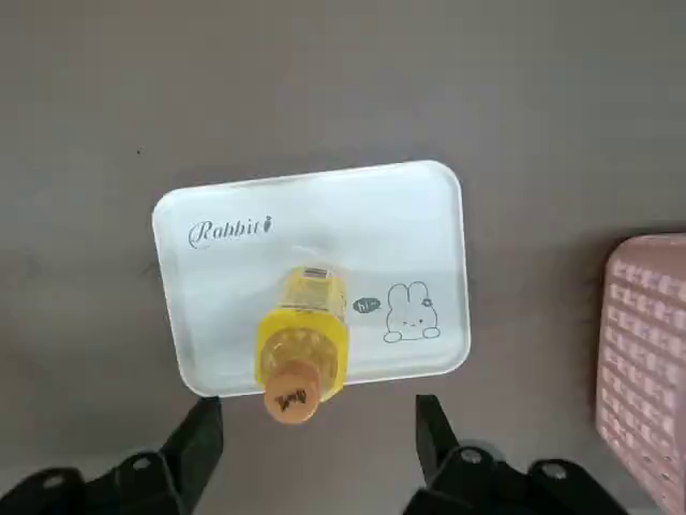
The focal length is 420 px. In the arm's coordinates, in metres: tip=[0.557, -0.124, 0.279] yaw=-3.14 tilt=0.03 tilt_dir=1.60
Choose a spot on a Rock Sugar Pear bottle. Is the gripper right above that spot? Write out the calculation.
Rock Sugar Pear bottle: at (303, 346)
Where the gripper would land: (332, 312)
Error right in the picture ≈ -0.016 m
Error up in the picture ≈ -0.009 m
Picture right, in the arm's axes = (cos(yaw), sin(yaw)) = (cos(-3.14), sin(-3.14)) = (-1.000, -0.002)
Picture up, in the arm's axes = (-sin(yaw), cos(yaw)) = (0.002, -1.000)
Move = error right * picture right + error up * picture up = -0.016 * (-1.000, -0.002) + (-0.009) * (0.002, -1.000) = (0.016, 0.009) m
Target = tip + move = (0.557, -0.124) + (0.016, 0.009) = (0.573, -0.115) m
Length of the move = sqrt(0.016^2 + 0.009^2) = 0.018 m
Lined up (within 0.02 m)? 0.018 < 0.02, so yes
